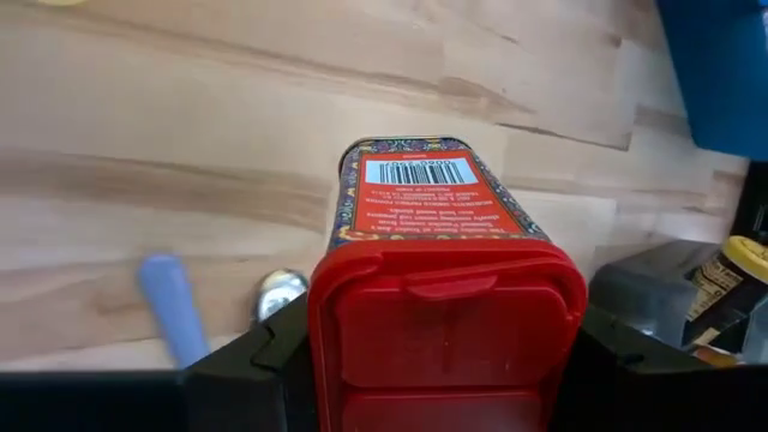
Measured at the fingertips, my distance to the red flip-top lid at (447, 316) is 5 cm.
